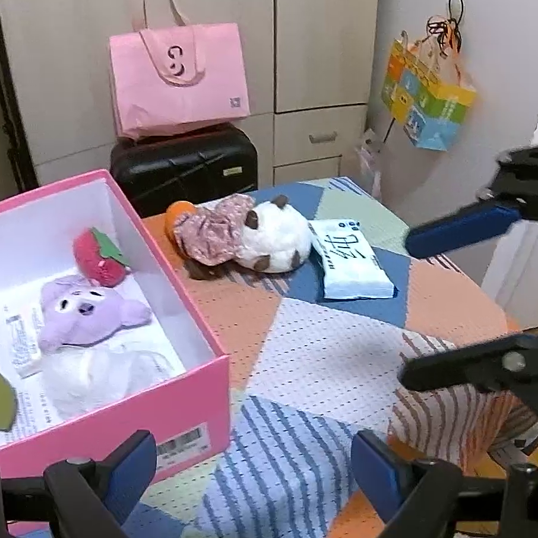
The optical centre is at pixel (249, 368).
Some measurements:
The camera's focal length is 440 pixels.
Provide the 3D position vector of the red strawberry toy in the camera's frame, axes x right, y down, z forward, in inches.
[-5.8, -3.0, 16.3]
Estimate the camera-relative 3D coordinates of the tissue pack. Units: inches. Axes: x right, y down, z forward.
[4.2, -3.0, 17.2]
